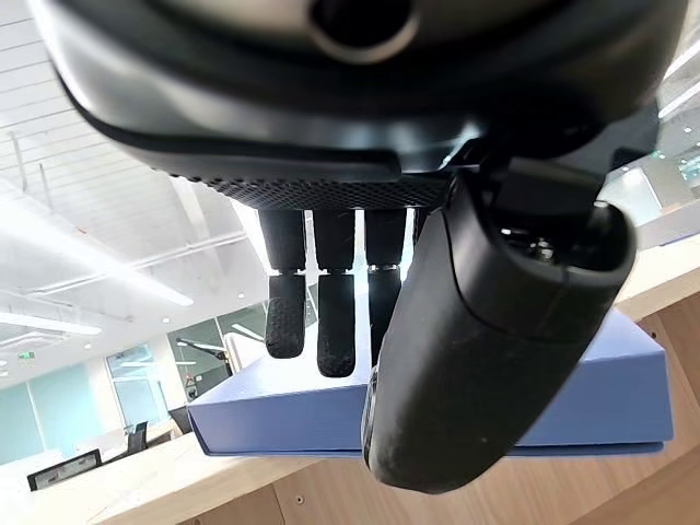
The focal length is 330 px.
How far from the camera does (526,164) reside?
0.178ft

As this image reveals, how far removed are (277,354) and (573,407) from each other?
0.126 m

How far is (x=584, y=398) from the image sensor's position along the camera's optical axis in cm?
13.5

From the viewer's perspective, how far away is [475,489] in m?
0.430

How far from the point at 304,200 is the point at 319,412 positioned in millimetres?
130

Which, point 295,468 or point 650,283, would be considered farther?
point 650,283

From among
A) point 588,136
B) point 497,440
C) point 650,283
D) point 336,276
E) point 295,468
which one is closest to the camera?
point 588,136

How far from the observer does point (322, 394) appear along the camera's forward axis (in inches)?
6.91

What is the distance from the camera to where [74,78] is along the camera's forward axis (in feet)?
0.150

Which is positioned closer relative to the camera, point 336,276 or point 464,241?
point 464,241

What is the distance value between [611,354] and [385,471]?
0.104 m

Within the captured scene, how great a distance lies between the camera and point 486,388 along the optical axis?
2.64 inches

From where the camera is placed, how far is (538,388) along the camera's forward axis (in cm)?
6.5

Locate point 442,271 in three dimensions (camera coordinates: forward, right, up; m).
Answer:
(0.063, 0.015, 0.001)

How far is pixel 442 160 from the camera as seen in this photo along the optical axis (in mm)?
61

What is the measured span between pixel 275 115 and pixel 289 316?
0.105 m

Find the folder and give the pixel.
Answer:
(622, 383)

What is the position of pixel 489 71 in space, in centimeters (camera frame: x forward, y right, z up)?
(4.6, 1.7, 2.8)
